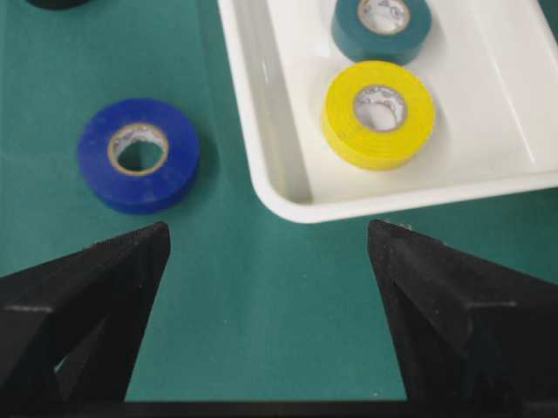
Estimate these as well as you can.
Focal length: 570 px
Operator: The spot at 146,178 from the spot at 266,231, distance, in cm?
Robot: 8.1 centimeters
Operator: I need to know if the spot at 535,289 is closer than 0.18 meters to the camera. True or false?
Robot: True
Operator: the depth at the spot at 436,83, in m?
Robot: 0.409 meters
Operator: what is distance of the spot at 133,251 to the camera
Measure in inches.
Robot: 5.0 inches
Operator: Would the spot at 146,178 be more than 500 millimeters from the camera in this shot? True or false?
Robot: False
